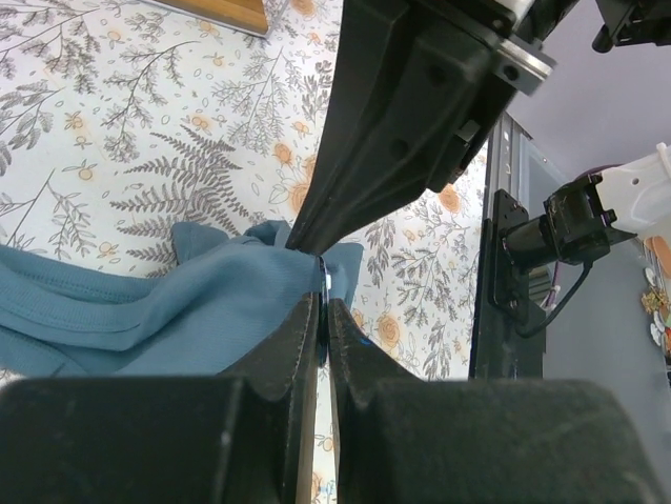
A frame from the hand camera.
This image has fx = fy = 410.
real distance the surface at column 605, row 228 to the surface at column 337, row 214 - 0.382 m
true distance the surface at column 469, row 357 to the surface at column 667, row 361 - 0.571 m
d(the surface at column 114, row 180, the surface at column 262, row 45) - 0.233 m
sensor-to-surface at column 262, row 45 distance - 0.434 m
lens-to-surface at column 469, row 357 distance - 0.449 m
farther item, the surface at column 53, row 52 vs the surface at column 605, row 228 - the surface at column 605, row 228
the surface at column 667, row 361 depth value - 0.764 m
